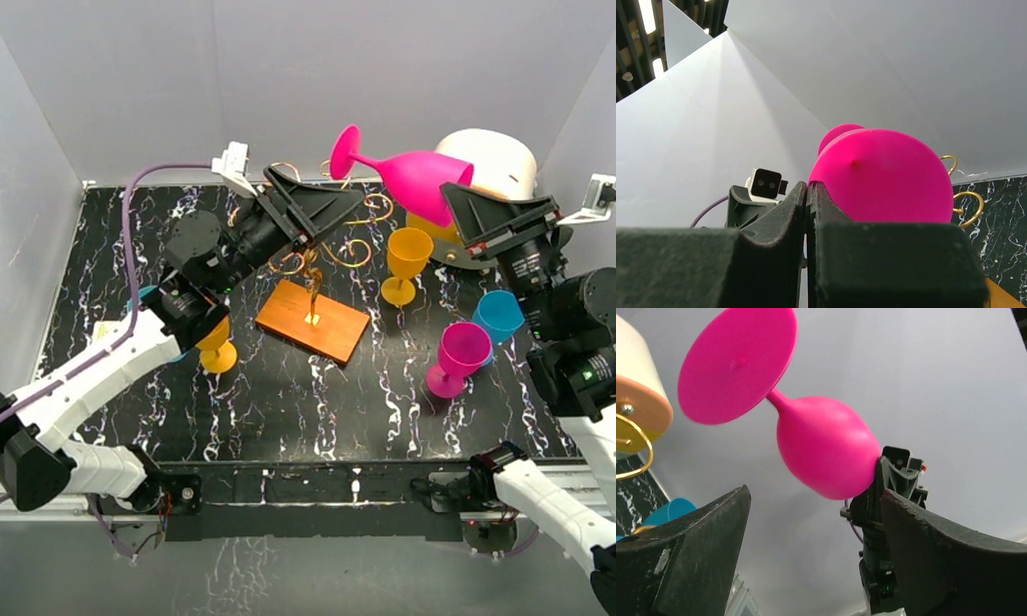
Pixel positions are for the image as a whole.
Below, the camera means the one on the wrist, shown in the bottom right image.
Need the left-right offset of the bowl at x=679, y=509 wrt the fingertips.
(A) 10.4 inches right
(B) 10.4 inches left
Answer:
(B) 10.4 inches left
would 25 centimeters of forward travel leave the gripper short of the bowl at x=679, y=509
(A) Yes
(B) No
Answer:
(B) No
